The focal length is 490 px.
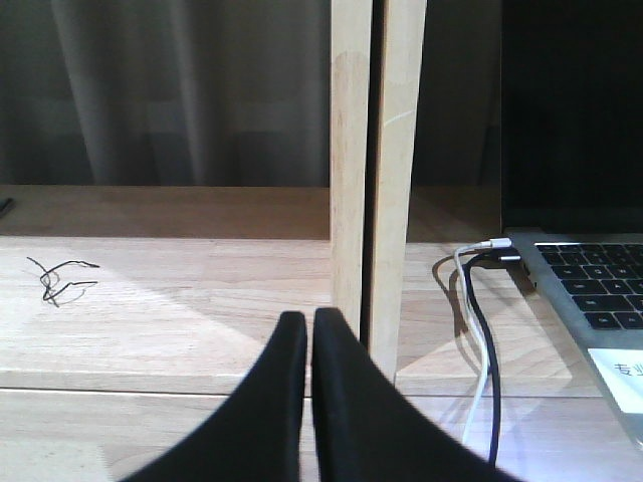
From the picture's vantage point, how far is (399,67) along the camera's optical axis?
0.233 meters

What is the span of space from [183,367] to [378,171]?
0.614 ft

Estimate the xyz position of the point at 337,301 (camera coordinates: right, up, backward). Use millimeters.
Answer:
(16, -48, -291)

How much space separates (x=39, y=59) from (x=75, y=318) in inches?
16.09

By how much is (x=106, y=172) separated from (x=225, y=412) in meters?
0.655

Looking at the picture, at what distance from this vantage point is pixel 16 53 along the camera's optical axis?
2.062ft

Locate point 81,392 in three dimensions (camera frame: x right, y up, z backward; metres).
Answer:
(-0.154, -0.116, -0.338)

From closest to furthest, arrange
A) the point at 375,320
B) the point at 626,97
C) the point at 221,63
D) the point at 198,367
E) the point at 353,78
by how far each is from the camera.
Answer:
the point at 353,78
the point at 375,320
the point at 198,367
the point at 626,97
the point at 221,63

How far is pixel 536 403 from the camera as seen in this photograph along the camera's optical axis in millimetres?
326

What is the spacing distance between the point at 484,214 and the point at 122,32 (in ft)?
1.531

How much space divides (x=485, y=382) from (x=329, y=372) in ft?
0.876

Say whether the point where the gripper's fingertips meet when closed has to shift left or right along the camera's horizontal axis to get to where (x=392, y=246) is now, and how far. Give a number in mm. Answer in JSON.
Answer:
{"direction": "right", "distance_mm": 45}

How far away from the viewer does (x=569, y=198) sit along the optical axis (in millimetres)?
458

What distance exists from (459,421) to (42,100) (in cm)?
62.2

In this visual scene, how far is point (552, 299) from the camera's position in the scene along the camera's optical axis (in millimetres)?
370

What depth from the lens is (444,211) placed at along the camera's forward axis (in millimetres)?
526

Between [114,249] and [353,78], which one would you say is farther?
[114,249]

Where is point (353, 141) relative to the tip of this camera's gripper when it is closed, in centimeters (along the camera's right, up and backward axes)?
(2.1, 6.9, -12.6)

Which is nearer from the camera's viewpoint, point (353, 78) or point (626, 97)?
point (353, 78)

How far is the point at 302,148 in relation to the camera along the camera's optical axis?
659mm

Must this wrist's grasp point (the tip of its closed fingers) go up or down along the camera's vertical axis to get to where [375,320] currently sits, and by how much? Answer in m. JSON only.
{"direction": "down", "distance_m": 0.031}

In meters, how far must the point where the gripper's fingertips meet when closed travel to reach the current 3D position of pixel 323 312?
0.013

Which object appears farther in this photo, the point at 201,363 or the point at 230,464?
the point at 201,363

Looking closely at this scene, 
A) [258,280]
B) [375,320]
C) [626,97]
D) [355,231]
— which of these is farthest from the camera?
[626,97]

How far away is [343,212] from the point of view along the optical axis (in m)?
0.265

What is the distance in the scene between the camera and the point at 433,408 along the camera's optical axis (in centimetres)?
33.4

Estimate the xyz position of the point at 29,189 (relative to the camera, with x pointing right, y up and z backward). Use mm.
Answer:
(-332, 37, -593)
